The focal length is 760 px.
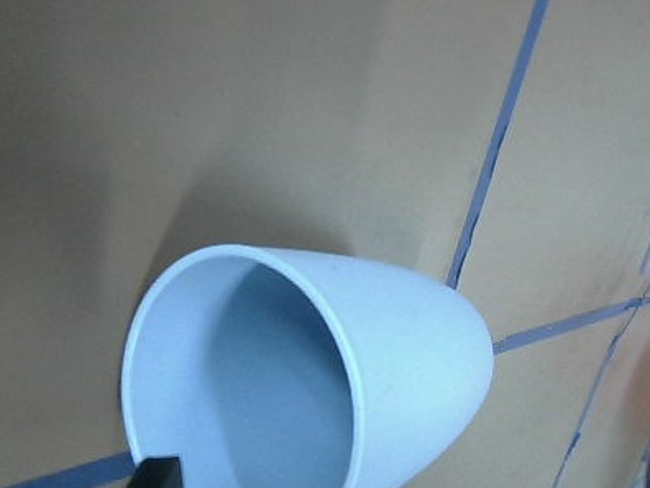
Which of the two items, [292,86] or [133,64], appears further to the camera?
[292,86]

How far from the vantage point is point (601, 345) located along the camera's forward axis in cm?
49.9

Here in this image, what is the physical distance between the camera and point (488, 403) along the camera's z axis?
39.7cm

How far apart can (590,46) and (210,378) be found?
23.0 cm

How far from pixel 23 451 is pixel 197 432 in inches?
2.06

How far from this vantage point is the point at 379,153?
0.26 m

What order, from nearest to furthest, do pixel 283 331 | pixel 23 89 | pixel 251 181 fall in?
pixel 23 89 < pixel 251 181 < pixel 283 331

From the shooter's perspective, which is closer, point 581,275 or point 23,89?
point 23,89

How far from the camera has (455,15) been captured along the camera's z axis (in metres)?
0.26

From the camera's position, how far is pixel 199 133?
0.20m

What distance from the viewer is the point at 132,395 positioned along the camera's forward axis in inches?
8.25

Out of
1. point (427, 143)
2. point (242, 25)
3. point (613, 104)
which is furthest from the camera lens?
point (613, 104)

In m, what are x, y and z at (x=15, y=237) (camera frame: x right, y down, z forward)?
(-0.069, -0.001, 0.174)

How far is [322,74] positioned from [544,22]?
0.12 m

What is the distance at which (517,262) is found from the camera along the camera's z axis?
0.36m

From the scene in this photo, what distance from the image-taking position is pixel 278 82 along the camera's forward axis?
0.704ft

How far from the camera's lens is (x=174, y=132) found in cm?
19.5

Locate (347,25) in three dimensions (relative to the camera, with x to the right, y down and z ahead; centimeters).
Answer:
(0.7, -6.4, 22.7)

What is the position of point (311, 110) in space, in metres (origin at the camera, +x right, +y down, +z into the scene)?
(-0.004, -0.039, 0.228)

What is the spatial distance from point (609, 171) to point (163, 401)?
287mm

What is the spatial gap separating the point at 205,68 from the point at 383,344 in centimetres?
8.2

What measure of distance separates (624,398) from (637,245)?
6.33 inches

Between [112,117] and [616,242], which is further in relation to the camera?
[616,242]
